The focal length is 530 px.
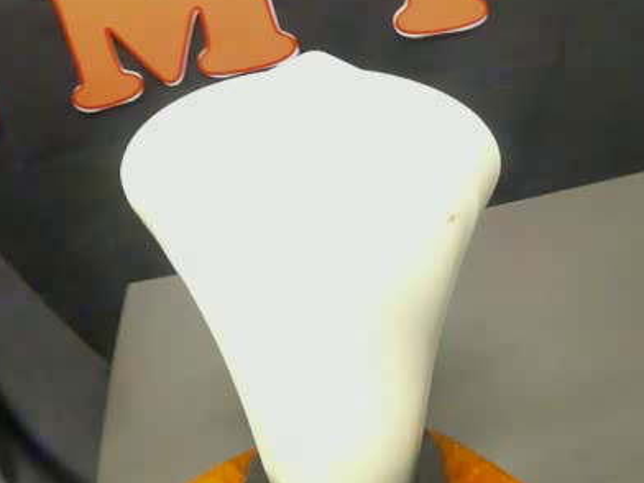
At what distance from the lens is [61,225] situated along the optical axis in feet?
3.07

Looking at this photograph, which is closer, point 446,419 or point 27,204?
point 446,419

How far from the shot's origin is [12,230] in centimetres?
91.8

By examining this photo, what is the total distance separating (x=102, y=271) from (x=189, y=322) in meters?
0.71

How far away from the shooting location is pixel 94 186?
89.5 cm

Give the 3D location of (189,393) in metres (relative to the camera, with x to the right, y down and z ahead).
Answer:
(-0.093, 0.122, 0.348)

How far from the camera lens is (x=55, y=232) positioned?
94.3 cm

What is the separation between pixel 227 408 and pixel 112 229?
73.3 centimetres

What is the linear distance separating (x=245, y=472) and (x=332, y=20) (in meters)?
0.83

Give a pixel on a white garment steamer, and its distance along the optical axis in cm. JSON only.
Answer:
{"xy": [314, 278], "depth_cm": 11.4}

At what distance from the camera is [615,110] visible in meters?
0.99

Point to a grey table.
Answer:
[641, 326]

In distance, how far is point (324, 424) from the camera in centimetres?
11.4

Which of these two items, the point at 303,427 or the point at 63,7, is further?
the point at 63,7

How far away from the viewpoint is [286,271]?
11.4 cm

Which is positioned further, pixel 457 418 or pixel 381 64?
pixel 381 64

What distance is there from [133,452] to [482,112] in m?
0.91

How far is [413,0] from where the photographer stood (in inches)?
31.50

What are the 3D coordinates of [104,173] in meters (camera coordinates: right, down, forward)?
(-0.390, -0.136, 0.884)
